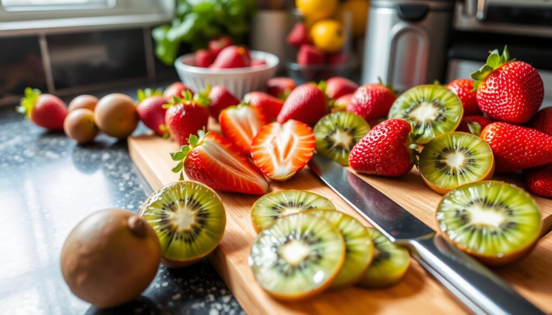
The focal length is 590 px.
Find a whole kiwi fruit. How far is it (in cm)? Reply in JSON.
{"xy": [110, 257], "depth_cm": 28.0}
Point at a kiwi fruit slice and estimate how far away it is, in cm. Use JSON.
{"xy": [490, 221], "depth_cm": 31.2}
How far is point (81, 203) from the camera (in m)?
0.405
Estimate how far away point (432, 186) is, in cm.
38.2
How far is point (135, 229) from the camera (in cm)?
28.6
